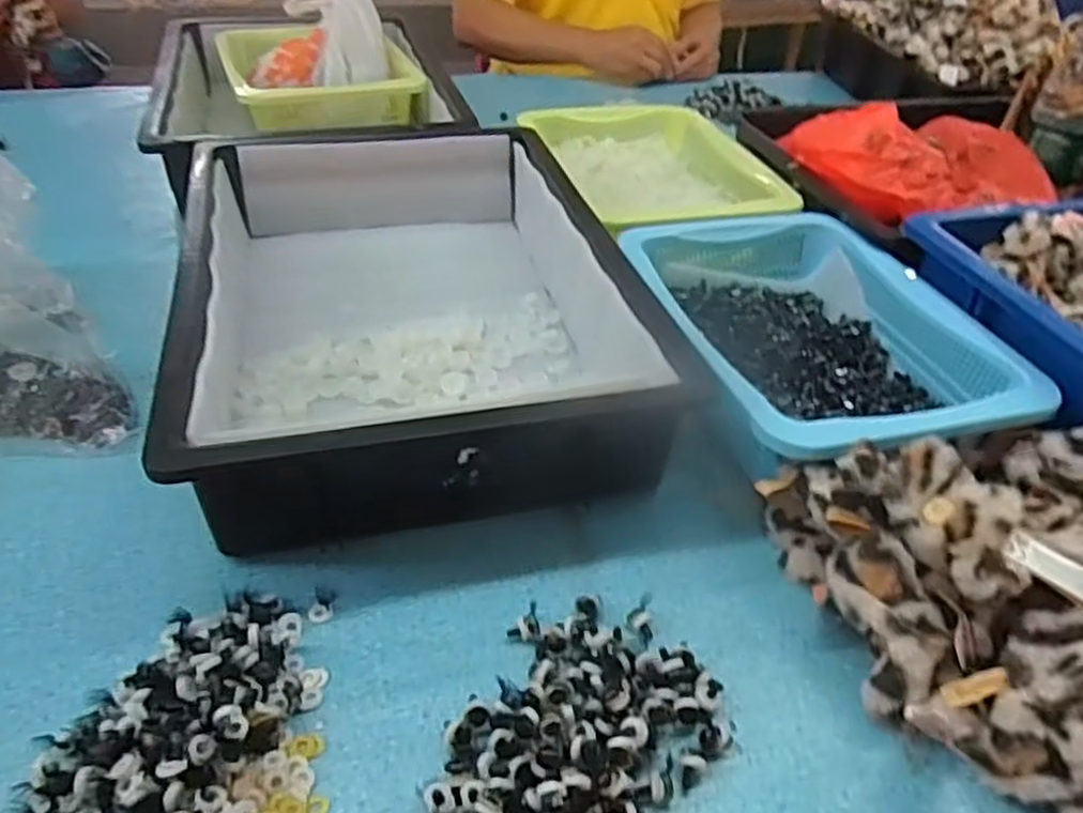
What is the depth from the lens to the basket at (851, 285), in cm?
60.8
